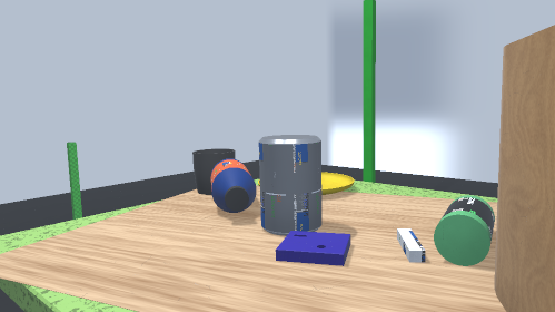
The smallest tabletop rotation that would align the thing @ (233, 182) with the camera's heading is 10°.
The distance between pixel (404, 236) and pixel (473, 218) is 0.078 m.
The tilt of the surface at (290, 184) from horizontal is 90°.
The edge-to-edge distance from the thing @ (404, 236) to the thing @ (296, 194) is 0.088 m.
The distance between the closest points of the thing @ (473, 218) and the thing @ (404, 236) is 0.010 m.
